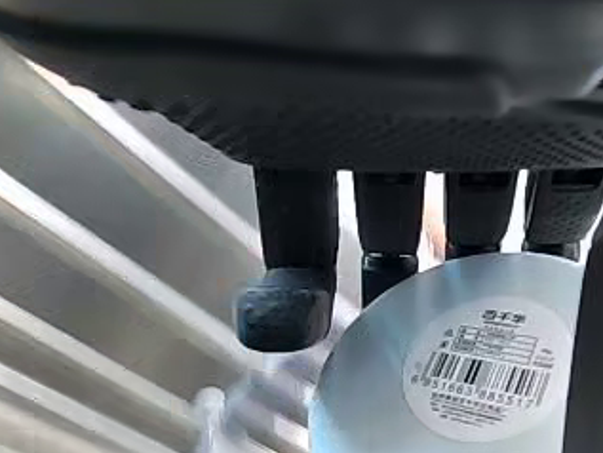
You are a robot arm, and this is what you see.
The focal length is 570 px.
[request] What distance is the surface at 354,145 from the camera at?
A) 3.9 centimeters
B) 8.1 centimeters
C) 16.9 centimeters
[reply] B) 8.1 centimeters
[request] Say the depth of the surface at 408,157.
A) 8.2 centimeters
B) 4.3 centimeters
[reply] A) 8.2 centimeters
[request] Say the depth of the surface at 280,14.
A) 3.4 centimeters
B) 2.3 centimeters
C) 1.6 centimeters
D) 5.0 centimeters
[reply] D) 5.0 centimeters
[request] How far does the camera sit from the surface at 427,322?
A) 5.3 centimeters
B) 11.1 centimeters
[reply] B) 11.1 centimeters
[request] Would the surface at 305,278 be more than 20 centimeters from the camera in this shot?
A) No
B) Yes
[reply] A) No
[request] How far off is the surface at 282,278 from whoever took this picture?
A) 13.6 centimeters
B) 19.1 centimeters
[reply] A) 13.6 centimeters
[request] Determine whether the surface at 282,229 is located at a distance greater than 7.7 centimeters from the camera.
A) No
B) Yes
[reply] B) Yes
